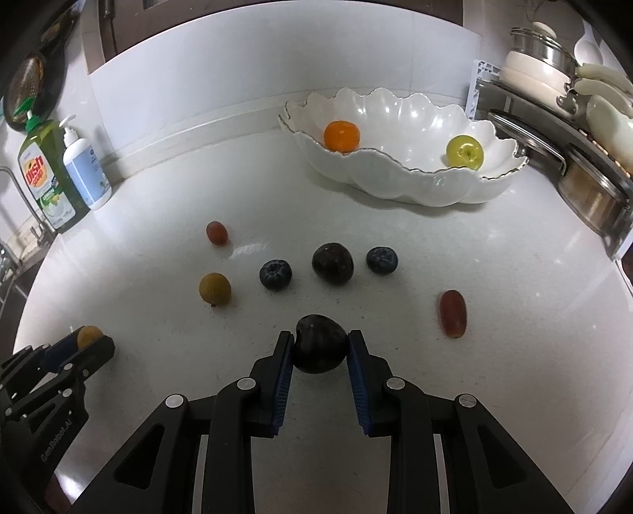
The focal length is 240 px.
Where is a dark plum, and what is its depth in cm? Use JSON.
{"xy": [332, 264], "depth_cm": 15.2}
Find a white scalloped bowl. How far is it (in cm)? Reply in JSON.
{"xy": [400, 182], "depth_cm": 16.1}
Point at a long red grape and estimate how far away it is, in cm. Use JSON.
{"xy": [453, 313], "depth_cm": 13.3}
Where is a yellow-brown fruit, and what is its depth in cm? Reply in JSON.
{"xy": [215, 289], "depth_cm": 14.8}
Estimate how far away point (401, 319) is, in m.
0.147
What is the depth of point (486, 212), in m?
0.211
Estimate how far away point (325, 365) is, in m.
0.108
